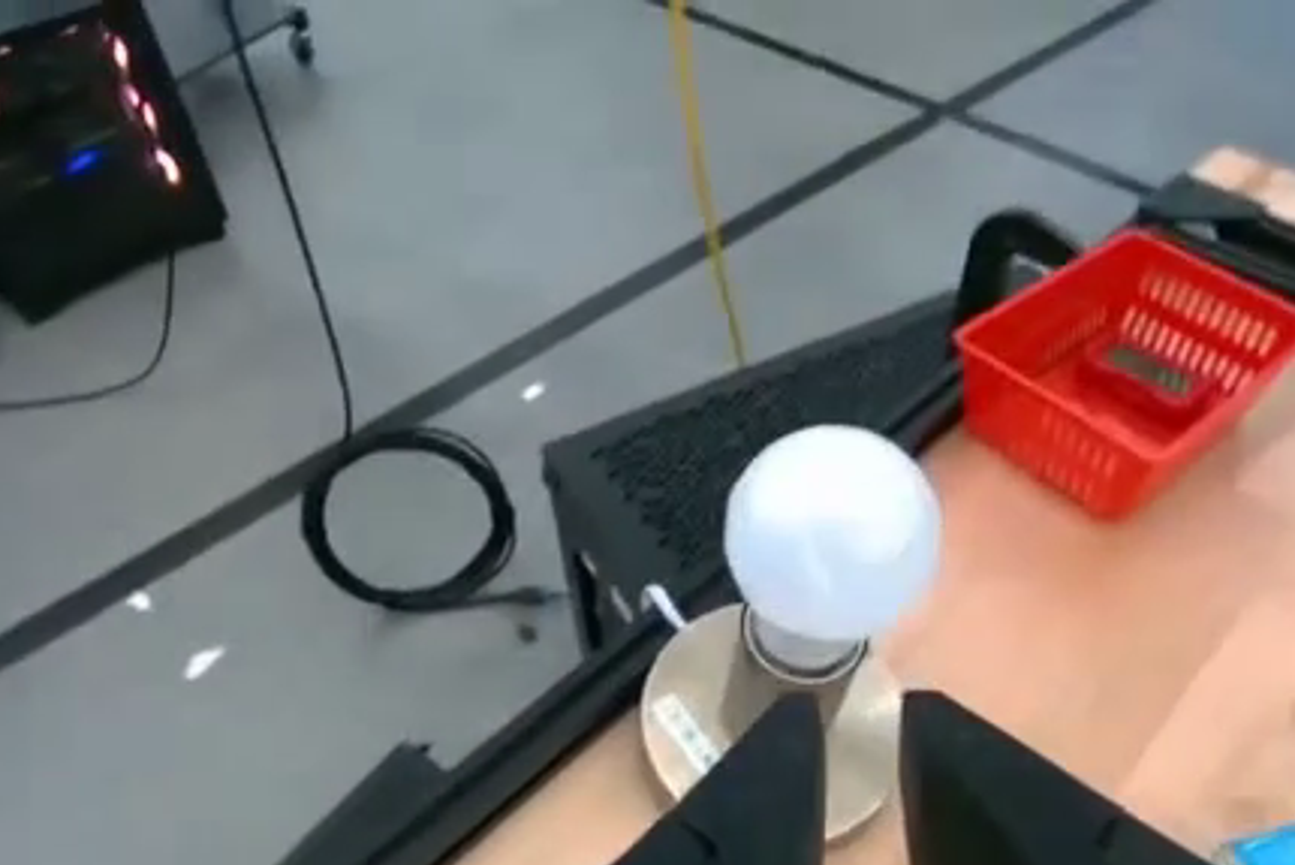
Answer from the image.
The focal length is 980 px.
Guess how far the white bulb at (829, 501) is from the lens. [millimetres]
Close to 241 millimetres.
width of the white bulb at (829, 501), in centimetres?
Somewhere near 5.5 centimetres.
